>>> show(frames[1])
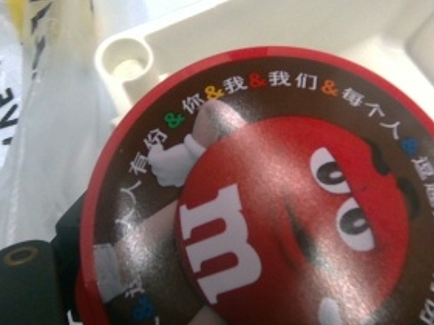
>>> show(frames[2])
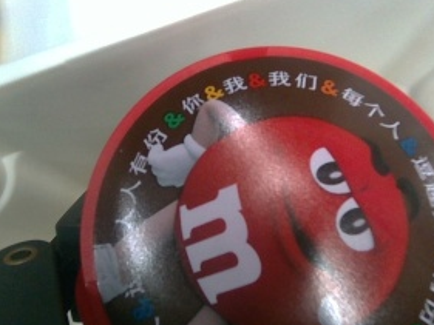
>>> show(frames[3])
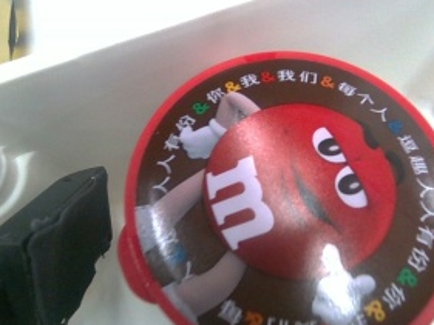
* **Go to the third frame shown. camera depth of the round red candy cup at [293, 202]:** 0.059 m
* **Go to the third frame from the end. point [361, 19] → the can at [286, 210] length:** 0.171 m
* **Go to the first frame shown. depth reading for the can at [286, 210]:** 0.047 m
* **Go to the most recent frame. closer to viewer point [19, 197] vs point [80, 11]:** point [19, 197]
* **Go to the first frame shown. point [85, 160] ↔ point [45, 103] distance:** 0.045 m
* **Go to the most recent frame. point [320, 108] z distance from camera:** 0.068 m
